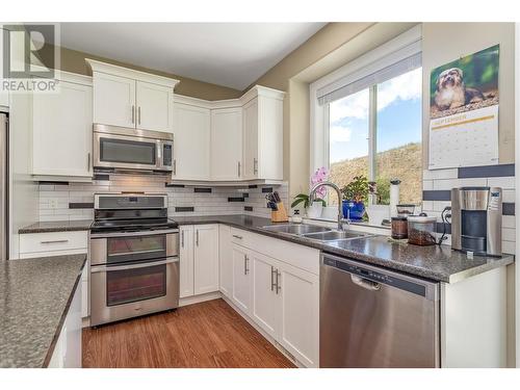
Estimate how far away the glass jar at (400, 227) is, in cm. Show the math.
Edges: (399, 216), (399, 239)
Real size ~ 14.2 cm
Size in pixels = 239 - 216 = 23 px
Focal length ~ 270 px
Depth = focal length * real size / size in pixels = 270 * 14.2 / 23 = 166.7 cm
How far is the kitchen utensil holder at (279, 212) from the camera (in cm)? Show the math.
Edges: (281, 201), (281, 222)
Real size ~ 21.5 cm
Size in pixels = 222 - 201 = 21 px
Depth = focal length * real size / size in pixels = 270 * 21.5 / 21 = 276.4 cm
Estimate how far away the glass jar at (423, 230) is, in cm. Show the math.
Edges: (421, 216), (421, 245)
Real size ~ 16.3 cm
Size in pixels = 245 - 216 = 29 px
Depth = focal length * real size / size in pixels = 270 * 16.3 / 29 = 151.8 cm
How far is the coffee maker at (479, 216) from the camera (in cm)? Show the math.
Edges: (476, 186), (476, 254)
Real size ~ 32.3 cm
Size in pixels = 254 - 186 = 68 px
Depth = focal length * real size / size in pixels = 270 * 32.3 / 68 = 128.2 cm
